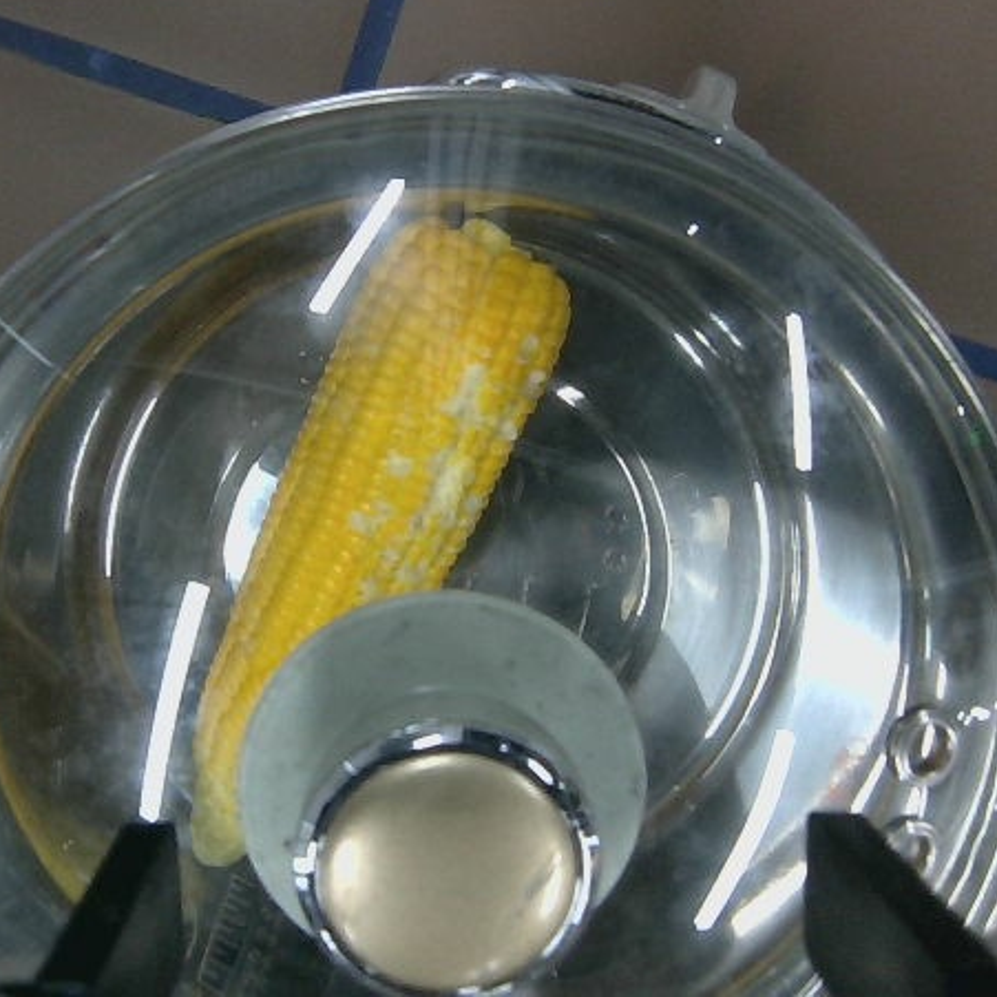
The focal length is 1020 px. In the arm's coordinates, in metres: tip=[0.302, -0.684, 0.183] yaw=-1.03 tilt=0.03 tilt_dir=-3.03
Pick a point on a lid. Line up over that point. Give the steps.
Lid: pixel (754, 498)
Spot straight below the gripper: (487, 843)
Offset right in the picture ≈ 0.076 m
Offset up in the picture ≈ 0.037 m
Picture right, in the arm's axes = (cos(yaw), sin(yaw)) = (cos(-1.03), sin(-1.03)) = (0.515, -0.857)
Picture up, in the arm's axes = (-sin(yaw), cos(yaw)) = (0.857, 0.515)
Move = offset right * picture right + offset up * picture up = 0.076 * (0.515, -0.857) + 0.037 * (0.857, 0.515) = (0.071, -0.046) m
Goal = tip + move = (0.302, -0.684) + (0.071, -0.046) = (0.373, -0.730) m
Distance to move = sqrt(0.071^2 + (-0.046)^2) = 0.085 m
Lined up already (within 0.02 m)? 0.085 >= 0.02, so no
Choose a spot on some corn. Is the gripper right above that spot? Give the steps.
Corn: pixel (441, 361)
Spot straight below the gripper: (487, 843)
Offset right in the picture ≈ -0.005 m
Offset up in the picture ≈ 0.073 m
Picture right, in the arm's axes = (cos(yaw), sin(yaw)) = (cos(-1.03), sin(-1.03)) = (0.515, -0.857)
Picture up, in the arm's axes = (-sin(yaw), cos(yaw)) = (0.857, 0.515)
Move = offset right * picture right + offset up * picture up = -0.005 * (0.515, -0.857) + 0.073 * (0.857, 0.515) = (0.060, 0.042) m
Goal = tip + move = (0.302, -0.684) + (0.060, 0.042) = (0.362, -0.642) m
Distance to move = sqrt(0.060^2 + 0.042^2) = 0.073 m
Lined up (within 0.02 m)? 0.073 >= 0.02, so no
